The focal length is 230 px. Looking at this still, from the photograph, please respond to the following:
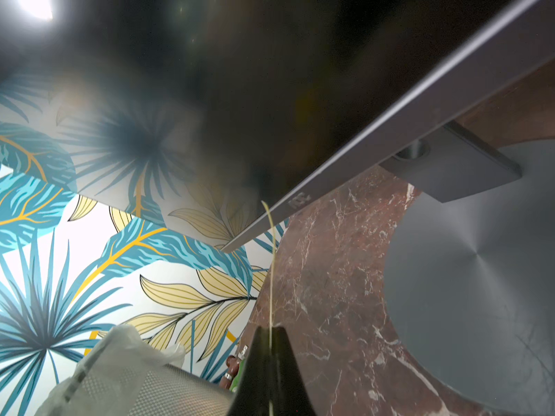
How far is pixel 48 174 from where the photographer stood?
25.3cm

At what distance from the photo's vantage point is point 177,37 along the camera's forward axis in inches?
3.04

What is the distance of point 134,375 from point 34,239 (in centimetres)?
60.4

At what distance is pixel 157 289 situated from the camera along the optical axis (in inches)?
26.93

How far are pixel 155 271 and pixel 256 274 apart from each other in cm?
31.0

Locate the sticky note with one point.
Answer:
(271, 269)

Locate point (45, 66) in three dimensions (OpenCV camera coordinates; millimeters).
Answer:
(-109, -62, 104)

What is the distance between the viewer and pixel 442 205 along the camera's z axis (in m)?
0.249

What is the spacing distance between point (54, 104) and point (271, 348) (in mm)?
170

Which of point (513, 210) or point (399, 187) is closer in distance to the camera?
point (513, 210)

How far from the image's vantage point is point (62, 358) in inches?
23.74

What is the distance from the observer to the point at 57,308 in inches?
23.89

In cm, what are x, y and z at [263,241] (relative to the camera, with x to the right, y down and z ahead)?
(-4.8, 10.6, 79.6)

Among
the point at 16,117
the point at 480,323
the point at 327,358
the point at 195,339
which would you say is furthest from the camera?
the point at 195,339

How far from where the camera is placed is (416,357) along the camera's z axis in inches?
8.28

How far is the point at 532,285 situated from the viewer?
163mm

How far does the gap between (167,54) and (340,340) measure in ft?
1.134

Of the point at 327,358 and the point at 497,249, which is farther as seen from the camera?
the point at 327,358
